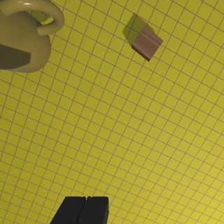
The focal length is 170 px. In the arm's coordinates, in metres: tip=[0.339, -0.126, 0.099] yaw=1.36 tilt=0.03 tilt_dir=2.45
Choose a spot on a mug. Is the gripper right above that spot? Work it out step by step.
Mug: pixel (4, 32)
Spot straight below the gripper: (111, 137)
Error right in the image: about -0.075 m
Error up in the image: about 0.112 m
Image right, in the arm's axes = (cos(yaw), sin(yaw)) = (cos(1.36), sin(1.36)) = (0.209, 0.978)
Image up, in the arm's axes = (-sin(yaw), cos(yaw)) = (-0.978, 0.209)
Move = error right * image right + error up * image up = -0.075 * (0.209, 0.978) + 0.112 * (-0.978, 0.209) = (-0.125, -0.050) m
Target = tip + move = (0.339, -0.126) + (-0.125, -0.050) = (0.214, -0.176) m
Length of the move = sqrt((-0.125)^2 + (-0.050)^2) = 0.135 m
Lined up (within 0.02 m)? 0.135 >= 0.02, so no
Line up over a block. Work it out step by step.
Block: pixel (146, 43)
Spot straight below the gripper: (111, 137)
Error right in the image: about 0.044 m
Error up in the image: about 0.121 m
Image right, in the arm's axes = (cos(yaw), sin(yaw)) = (cos(1.36), sin(1.36)) = (0.209, 0.978)
Image up, in the arm's axes = (-sin(yaw), cos(yaw)) = (-0.978, 0.209)
Move = error right * image right + error up * image up = 0.044 * (0.209, 0.978) + 0.121 * (-0.978, 0.209) = (-0.109, 0.068) m
Target = tip + move = (0.339, -0.126) + (-0.109, 0.068) = (0.230, -0.058) m
Length of the move = sqrt((-0.109)^2 + 0.068^2) = 0.128 m
Lined up to begin with (within 0.02 m)? 0.128 >= 0.02, so no
